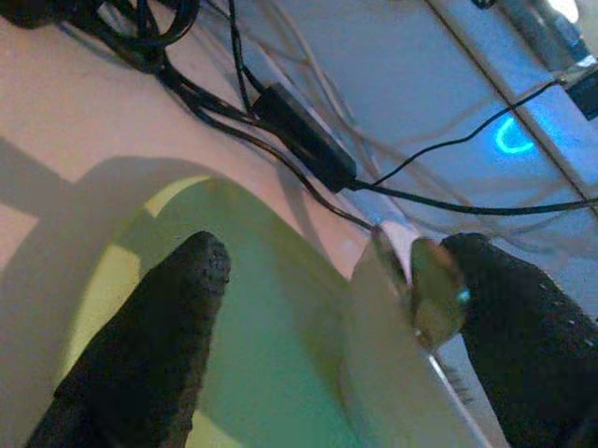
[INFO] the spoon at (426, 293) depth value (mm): 99
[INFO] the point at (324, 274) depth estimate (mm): 244
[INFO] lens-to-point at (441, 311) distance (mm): 95
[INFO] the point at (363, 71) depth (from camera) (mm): 400
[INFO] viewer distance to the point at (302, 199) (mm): 330
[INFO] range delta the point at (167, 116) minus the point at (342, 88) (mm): -168
